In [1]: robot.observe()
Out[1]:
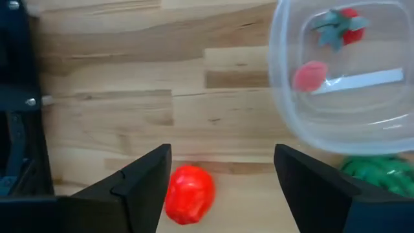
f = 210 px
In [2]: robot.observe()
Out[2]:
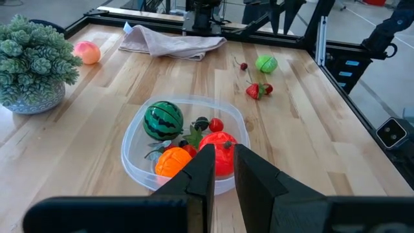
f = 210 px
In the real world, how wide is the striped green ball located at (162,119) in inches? 2.4 inches.
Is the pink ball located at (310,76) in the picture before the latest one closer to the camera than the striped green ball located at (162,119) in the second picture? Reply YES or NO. YES.
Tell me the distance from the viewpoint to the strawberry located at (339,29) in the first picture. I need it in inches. 8.0 inches.
